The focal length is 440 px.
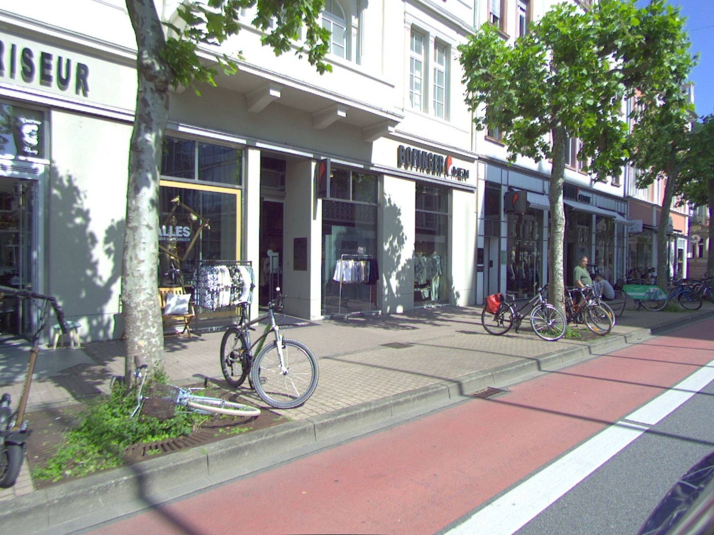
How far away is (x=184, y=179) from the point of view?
8647mm

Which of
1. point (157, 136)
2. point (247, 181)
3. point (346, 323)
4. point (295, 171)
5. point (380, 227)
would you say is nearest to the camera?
point (157, 136)

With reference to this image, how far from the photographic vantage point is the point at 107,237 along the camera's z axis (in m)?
7.62

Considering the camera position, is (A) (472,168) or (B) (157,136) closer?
(B) (157,136)

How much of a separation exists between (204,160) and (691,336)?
36.7 ft

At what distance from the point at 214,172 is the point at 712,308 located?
1706 centimetres

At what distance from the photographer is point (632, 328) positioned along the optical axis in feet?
34.5

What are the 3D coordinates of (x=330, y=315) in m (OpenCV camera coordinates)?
(-0.66, 1.17, 11.20)

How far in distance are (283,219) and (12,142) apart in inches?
267

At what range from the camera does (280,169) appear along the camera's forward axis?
11.7 metres

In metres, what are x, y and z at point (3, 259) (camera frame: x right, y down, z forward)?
(-8.38, -0.17, 10.13)

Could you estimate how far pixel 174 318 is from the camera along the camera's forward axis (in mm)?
8609

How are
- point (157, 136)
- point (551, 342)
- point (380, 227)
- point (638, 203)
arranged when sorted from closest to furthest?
point (157, 136) → point (551, 342) → point (380, 227) → point (638, 203)

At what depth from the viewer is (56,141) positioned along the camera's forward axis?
278 inches

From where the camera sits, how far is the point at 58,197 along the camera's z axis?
279 inches

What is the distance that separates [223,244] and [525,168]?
1312 centimetres

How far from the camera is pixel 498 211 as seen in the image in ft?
56.6

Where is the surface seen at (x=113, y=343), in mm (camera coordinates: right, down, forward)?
(-4135, 1251, 7356)

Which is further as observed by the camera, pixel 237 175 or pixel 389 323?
pixel 389 323

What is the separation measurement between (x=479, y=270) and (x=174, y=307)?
1105 centimetres

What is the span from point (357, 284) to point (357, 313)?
77 centimetres

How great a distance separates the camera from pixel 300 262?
11.1 metres

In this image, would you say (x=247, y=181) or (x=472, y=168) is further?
(x=472, y=168)
